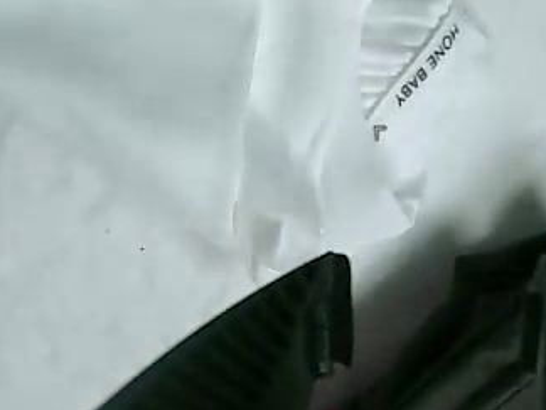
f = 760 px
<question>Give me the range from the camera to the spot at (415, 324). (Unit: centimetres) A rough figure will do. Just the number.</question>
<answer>26</answer>
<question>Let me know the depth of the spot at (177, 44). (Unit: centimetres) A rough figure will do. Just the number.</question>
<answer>23</answer>
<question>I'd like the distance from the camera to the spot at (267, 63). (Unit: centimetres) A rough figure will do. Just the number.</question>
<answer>23</answer>
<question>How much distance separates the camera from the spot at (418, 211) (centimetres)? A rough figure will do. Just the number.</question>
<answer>25</answer>
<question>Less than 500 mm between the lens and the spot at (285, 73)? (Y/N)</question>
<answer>Y</answer>
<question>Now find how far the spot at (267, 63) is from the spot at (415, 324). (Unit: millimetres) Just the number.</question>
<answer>103</answer>
